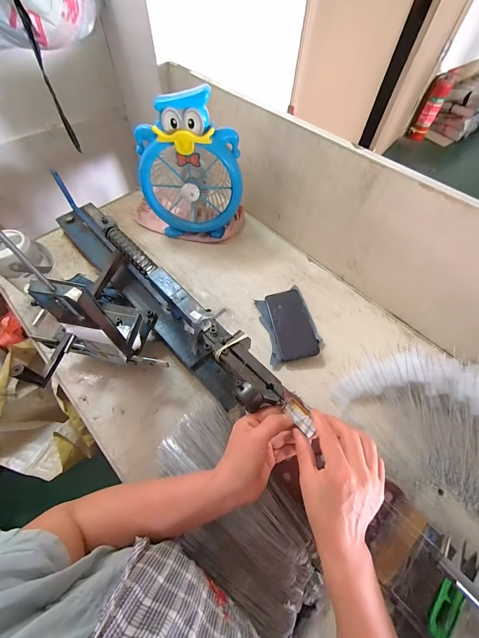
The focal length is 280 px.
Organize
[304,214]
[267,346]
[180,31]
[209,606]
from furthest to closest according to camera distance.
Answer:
[180,31], [304,214], [267,346], [209,606]

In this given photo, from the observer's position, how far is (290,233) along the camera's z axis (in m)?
0.704

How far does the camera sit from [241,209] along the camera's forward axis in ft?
2.462

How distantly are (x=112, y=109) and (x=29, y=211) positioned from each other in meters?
0.451

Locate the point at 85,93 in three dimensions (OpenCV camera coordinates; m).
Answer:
(-0.477, -0.697, 0.850)

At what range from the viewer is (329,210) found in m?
0.591

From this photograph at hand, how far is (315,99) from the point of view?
1.353 m

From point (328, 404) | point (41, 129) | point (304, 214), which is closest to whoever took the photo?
point (328, 404)

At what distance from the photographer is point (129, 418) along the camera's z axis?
505mm

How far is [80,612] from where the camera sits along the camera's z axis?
0.189m

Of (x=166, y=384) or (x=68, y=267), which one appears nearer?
(x=166, y=384)

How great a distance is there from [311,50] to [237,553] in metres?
1.761

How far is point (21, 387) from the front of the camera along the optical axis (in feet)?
1.882

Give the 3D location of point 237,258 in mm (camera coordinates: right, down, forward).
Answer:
(-4, -154, 707)

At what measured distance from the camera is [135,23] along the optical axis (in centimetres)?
74.8

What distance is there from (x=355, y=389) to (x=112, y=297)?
21.65 inches

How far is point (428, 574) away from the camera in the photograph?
36.2cm

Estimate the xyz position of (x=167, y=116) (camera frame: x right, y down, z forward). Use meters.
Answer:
(-0.134, -0.376, 0.511)

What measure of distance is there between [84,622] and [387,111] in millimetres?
2580

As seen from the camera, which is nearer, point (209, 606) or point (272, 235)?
point (209, 606)

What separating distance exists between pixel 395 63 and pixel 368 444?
2.252 metres

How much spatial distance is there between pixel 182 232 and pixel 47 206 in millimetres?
644

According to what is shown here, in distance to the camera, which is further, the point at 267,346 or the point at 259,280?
the point at 259,280
